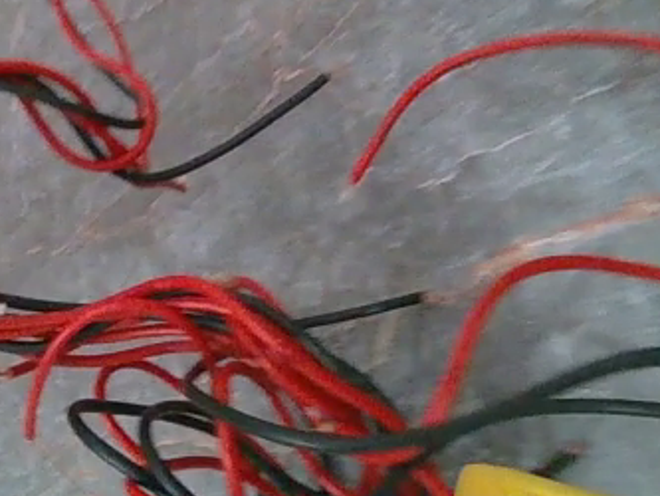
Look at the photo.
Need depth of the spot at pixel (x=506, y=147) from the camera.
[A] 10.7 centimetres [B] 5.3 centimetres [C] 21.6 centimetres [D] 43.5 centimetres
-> C
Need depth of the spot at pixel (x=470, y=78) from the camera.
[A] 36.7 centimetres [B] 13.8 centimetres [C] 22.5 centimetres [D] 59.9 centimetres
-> C
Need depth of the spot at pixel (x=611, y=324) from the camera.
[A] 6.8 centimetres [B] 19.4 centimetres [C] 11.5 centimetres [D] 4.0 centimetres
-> B
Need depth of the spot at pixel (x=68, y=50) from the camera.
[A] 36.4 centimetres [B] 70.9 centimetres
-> A
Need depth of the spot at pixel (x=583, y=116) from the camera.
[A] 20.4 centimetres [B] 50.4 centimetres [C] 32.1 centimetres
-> A
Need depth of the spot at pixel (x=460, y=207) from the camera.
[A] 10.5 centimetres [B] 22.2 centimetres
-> B
